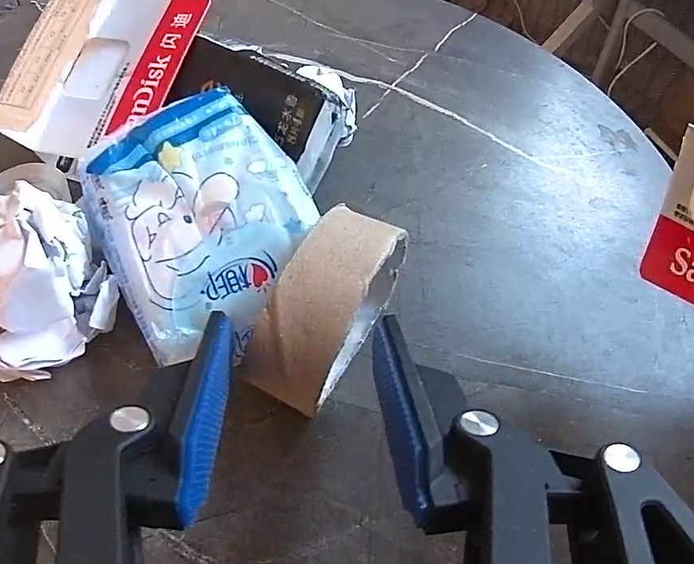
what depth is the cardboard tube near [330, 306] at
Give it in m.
roughly 0.118 metres
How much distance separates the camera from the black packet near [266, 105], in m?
roughly 0.147 metres
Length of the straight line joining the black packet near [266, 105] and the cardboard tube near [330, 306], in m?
roughly 0.071 metres
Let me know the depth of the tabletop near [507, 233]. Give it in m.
roughly 0.187 metres
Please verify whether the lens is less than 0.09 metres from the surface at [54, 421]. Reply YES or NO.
NO
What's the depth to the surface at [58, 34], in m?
roughly 0.125 metres
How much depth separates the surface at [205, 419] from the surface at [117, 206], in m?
roughly 0.037 metres
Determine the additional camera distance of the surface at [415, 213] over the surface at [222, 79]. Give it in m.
roughly 0.036 metres
